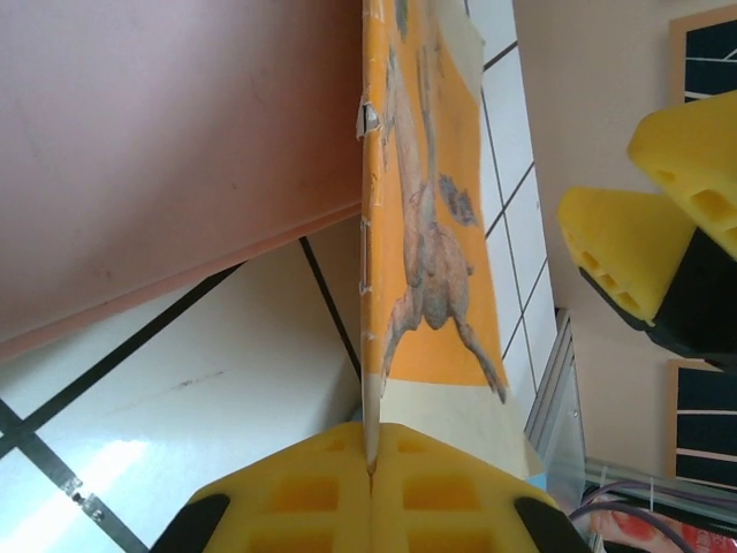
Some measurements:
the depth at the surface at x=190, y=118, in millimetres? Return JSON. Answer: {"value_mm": 129}
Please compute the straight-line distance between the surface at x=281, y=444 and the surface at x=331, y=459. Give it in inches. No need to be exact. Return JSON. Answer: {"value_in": 4}
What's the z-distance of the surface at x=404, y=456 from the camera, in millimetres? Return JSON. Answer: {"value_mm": 76}
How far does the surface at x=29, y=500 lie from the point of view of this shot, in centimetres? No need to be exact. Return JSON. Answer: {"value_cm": 10}
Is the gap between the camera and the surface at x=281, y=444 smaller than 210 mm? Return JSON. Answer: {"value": true}
